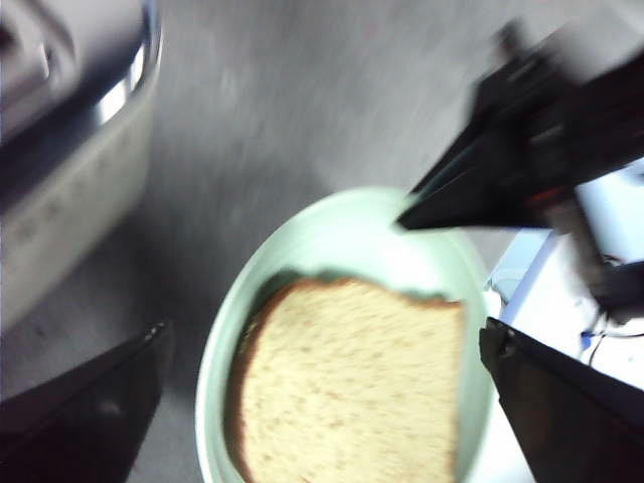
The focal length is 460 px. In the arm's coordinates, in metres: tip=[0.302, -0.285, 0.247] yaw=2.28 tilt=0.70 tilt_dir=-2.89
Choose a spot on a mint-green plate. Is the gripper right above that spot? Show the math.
Mint-green plate: pixel (345, 233)
Spot straight below the gripper: (262, 346)
Gap right in the picture ≈ 0.043 m
Gap up in the picture ≈ 0.059 m
Picture right, in the arm's axes = (cos(yaw), sin(yaw)) = (cos(2.28), sin(2.28)) = (-0.651, 0.759)
Picture up, in the arm's axes = (-sin(yaw), cos(yaw)) = (-0.759, -0.651)
Move = gap right · picture right + gap up · picture up = 0.043 · (-0.651, 0.759) + 0.059 · (-0.759, -0.651) = (-0.073, -0.006) m
New position = tip + move = (0.302, -0.285) + (-0.073, -0.006) = (0.229, -0.291) m
Length of the move = √((-0.073)² + (-0.006)²) = 0.073 m
Lined up (within 0.02 m)? 0.073 ≥ 0.02, so no
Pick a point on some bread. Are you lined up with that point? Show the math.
Bread: pixel (343, 387)
Spot straight below the gripper: (262, 346)
Gap right in the picture ≈ 0.042 m
Gap up in the picture ≈ -0.020 m
Picture right, in the arm's axes = (cos(yaw), sin(yaw)) = (cos(2.28), sin(2.28)) = (-0.651, 0.759)
Picture up, in the arm's axes = (-sin(yaw), cos(yaw)) = (-0.759, -0.651)
Move = gap right · picture right + gap up · picture up = 0.042 · (-0.651, 0.759) + (-0.020) · (-0.759, -0.651) = (-0.012, 0.045) m
New position = tip + move = (0.302, -0.285) + (-0.012, 0.045) = (0.290, -0.240) m
Length of the move = √((-0.012)² + 0.045²) = 0.047 m
Lined up (within 0.02 m)? 0.047 ≥ 0.02, so no
